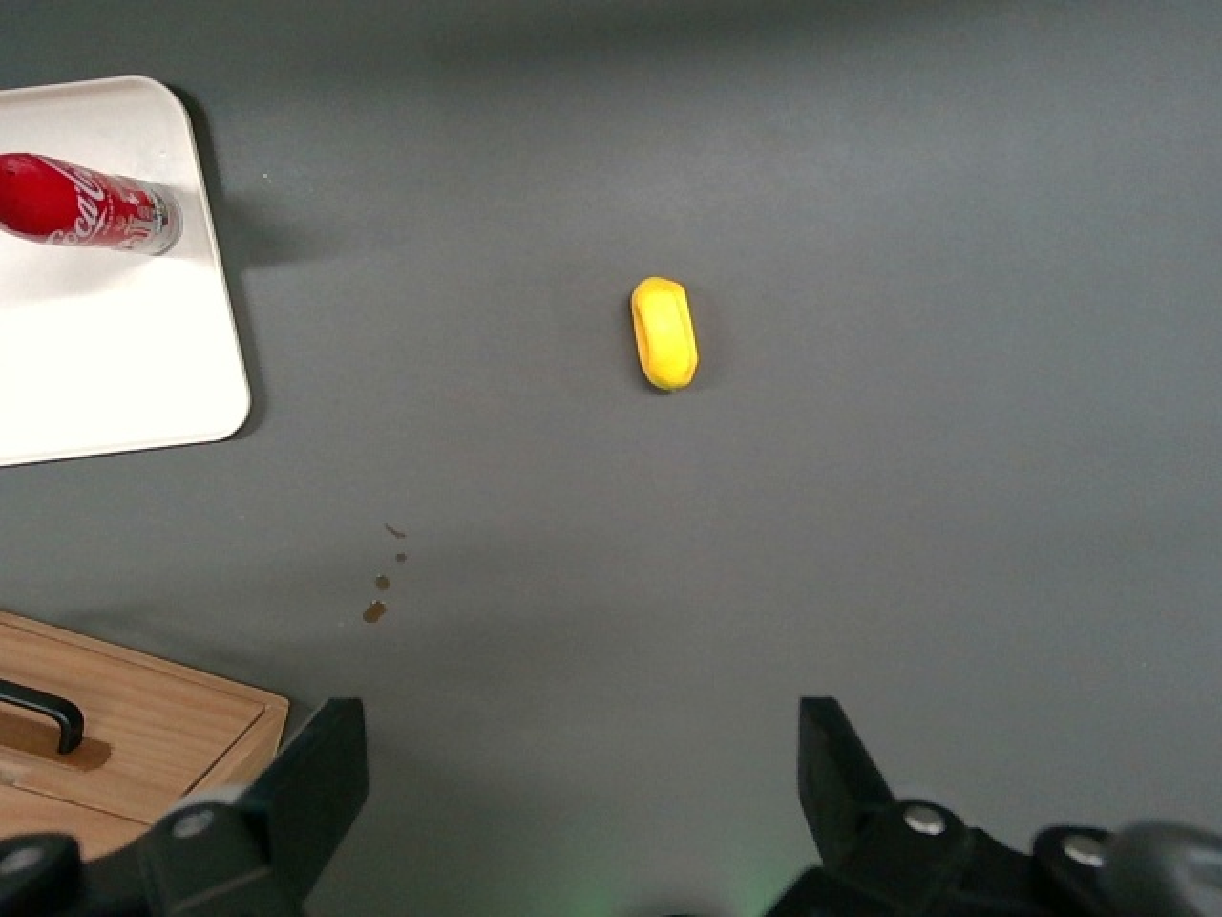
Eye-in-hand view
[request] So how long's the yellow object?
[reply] Roughly 8.3 centimetres
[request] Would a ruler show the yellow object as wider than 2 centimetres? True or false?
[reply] True
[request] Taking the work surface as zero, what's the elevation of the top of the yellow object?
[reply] Roughly 4.8 centimetres
